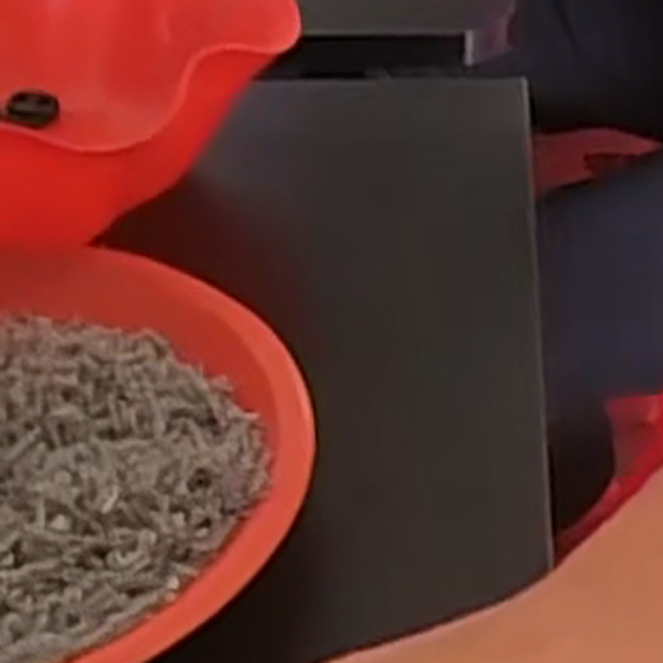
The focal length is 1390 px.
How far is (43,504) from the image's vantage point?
1.099ft

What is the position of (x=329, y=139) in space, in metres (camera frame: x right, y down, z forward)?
(-0.001, -0.074, 0.553)

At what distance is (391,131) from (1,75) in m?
0.167

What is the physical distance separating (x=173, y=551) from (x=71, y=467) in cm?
4.1

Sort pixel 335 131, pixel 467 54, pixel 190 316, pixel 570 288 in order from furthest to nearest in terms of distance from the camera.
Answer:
pixel 570 288, pixel 467 54, pixel 335 131, pixel 190 316

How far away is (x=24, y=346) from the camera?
0.380 meters

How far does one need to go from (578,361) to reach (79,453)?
0.684 meters

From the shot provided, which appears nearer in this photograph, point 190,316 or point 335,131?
point 190,316

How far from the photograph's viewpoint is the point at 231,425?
13.79 inches

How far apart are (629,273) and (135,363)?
64.8 centimetres

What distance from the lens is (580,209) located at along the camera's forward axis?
945 millimetres

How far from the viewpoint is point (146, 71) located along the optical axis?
52.9 centimetres

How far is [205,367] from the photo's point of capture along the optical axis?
0.375 meters

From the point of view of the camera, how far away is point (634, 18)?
105.6cm

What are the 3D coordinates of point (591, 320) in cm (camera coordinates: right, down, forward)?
(17.7, -0.6, 97.8)

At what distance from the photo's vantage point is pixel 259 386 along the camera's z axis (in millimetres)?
359

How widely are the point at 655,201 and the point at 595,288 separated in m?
0.069

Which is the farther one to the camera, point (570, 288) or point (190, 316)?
point (570, 288)

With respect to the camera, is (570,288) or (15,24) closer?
(15,24)

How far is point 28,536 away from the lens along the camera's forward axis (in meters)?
0.327

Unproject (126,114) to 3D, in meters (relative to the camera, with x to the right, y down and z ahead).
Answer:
(-0.079, -0.084, 0.542)

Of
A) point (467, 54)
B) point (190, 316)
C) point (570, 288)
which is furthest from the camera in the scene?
point (570, 288)

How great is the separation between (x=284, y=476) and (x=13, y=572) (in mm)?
68
